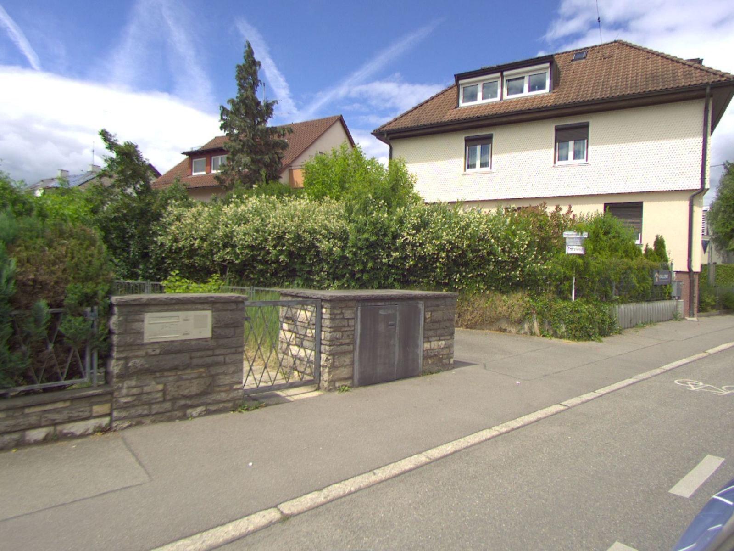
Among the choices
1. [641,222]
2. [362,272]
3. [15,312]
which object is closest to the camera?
[15,312]

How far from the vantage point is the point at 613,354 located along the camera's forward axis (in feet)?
27.1

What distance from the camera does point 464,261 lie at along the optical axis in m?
10.8

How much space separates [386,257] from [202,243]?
517 centimetres

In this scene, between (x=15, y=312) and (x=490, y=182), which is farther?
(x=490, y=182)

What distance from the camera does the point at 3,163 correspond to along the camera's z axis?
4741mm

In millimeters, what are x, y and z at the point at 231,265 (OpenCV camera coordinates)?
(-3776, -271, 12681)

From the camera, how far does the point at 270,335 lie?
7.03m

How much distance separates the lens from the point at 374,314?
19.4 ft

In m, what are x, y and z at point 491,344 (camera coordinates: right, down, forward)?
(2.35, 1.25, 8.66)

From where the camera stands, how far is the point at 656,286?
13.0m

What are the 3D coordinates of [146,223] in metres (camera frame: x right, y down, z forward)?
(-6.51, -1.46, 13.33)

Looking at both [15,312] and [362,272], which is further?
[362,272]

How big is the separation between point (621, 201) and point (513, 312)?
8.41 metres

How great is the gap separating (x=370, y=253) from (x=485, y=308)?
3.03 meters

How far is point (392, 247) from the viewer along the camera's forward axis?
11149mm

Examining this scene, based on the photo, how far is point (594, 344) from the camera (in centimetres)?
909

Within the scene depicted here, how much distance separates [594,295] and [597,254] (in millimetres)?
995

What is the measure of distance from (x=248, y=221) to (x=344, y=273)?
9.63ft

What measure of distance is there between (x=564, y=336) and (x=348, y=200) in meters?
5.93

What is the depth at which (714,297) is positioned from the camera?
15.1 metres

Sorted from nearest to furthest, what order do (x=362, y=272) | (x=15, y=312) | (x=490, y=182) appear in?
(x=15, y=312) → (x=362, y=272) → (x=490, y=182)

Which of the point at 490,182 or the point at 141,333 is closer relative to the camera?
the point at 141,333
